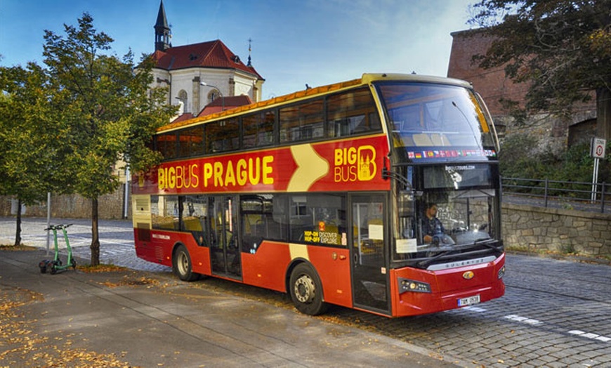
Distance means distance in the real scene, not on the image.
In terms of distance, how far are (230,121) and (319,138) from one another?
3.12 meters

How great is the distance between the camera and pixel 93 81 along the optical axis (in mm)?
14812

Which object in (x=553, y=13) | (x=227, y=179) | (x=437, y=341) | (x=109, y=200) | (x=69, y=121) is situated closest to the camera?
(x=437, y=341)

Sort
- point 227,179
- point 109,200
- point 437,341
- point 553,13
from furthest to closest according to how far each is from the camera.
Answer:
point 109,200, point 553,13, point 227,179, point 437,341

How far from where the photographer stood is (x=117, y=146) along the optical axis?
13.8m

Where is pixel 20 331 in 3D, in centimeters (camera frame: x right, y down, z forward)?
(-440, 228, 826)

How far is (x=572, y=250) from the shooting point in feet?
55.8

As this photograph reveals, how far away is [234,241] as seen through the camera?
1163 centimetres

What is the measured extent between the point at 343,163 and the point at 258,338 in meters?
3.04

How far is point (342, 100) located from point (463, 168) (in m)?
2.22

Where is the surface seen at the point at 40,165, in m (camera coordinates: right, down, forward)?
(-7.23, -0.51, 14.59)

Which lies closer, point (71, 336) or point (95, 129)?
point (71, 336)

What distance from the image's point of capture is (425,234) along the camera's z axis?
25.4 feet

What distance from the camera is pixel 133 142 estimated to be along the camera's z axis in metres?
14.6

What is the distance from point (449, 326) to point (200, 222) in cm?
668

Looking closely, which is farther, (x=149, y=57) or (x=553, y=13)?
(x=553, y=13)

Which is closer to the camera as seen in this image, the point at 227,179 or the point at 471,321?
the point at 471,321

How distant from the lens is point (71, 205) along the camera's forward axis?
52000 millimetres

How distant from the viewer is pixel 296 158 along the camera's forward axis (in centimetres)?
976

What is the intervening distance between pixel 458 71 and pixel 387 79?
3516 cm

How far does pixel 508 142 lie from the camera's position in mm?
31203

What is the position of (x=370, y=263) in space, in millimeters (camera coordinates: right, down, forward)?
(997, 1212, 8203)

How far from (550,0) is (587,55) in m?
2.65
